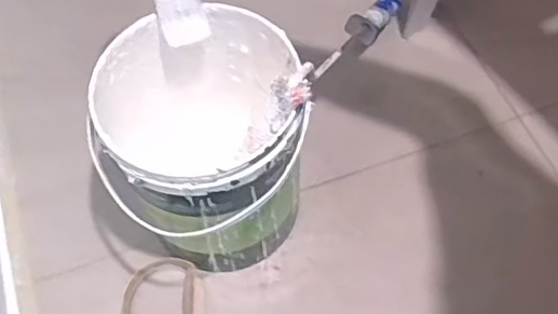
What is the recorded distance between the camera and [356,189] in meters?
0.670

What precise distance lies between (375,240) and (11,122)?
0.449 meters

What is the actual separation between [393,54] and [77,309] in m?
0.467

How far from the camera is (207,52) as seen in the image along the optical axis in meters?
0.574

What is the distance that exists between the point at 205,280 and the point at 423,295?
220 millimetres

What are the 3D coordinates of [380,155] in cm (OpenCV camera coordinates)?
(11.4, -0.1, 68.6)

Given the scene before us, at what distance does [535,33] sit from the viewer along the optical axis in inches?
30.27

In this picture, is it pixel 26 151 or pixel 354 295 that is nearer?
pixel 354 295

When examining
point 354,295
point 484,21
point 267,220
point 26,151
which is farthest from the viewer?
point 484,21

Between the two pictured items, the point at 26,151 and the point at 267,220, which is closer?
the point at 267,220

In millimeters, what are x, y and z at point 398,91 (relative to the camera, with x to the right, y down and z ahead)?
(143, -79, 730)

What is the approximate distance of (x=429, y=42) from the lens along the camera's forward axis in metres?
0.762

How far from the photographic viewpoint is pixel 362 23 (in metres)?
0.687

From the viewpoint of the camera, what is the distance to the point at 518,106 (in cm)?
71.2

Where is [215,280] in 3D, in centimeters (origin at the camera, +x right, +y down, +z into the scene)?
(-6.5, 12.5, 61.6)

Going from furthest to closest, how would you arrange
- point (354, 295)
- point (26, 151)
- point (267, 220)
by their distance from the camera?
1. point (26, 151)
2. point (354, 295)
3. point (267, 220)

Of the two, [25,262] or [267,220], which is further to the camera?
[25,262]

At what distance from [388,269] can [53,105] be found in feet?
1.456

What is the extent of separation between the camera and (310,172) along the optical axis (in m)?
0.680

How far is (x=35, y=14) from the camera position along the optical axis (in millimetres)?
814

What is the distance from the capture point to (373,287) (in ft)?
2.027

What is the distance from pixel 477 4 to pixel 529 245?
33.0cm

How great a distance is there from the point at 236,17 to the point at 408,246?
0.969ft
